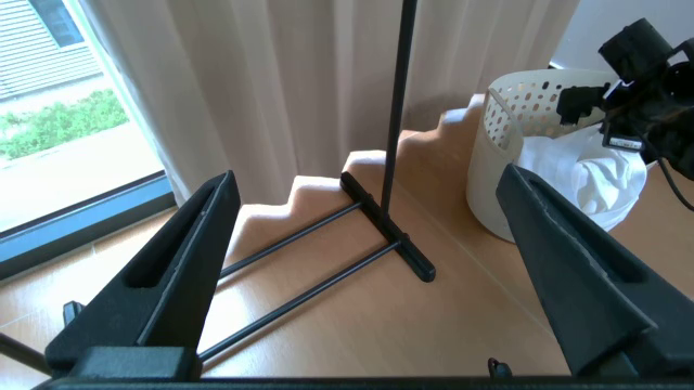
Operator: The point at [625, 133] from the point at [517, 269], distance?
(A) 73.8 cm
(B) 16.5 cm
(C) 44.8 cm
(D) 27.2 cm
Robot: C
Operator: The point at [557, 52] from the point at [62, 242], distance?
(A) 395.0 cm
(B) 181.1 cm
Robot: B
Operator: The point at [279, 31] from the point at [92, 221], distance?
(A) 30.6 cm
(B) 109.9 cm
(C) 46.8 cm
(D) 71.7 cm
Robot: D
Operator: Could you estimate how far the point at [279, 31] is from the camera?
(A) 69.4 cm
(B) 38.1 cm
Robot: A
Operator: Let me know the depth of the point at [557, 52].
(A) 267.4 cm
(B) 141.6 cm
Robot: B
